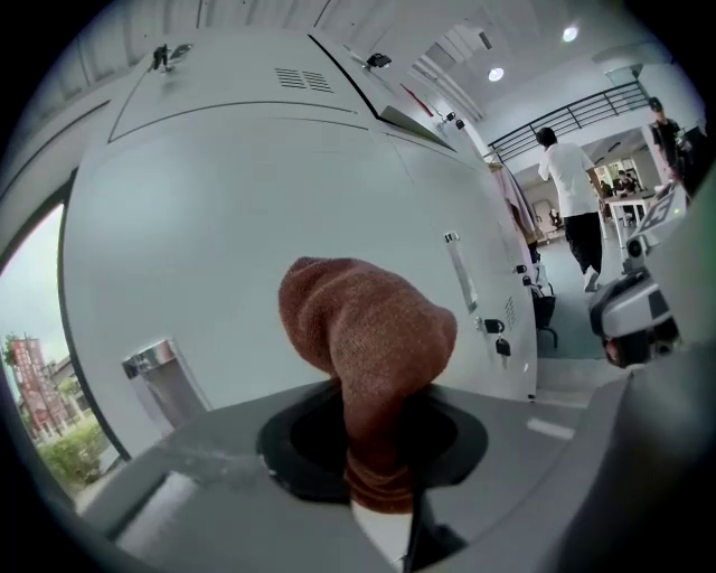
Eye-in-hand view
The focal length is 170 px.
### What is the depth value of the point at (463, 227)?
Depth: 22.0 centimeters.

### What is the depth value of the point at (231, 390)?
Depth: 7.1 centimeters.

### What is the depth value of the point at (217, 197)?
Depth: 7.8 centimeters.

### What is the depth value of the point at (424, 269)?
Depth: 15.7 centimeters.

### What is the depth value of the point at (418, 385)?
Depth: 7.3 centimeters.

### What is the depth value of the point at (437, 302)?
Depth: 16.1 centimeters.

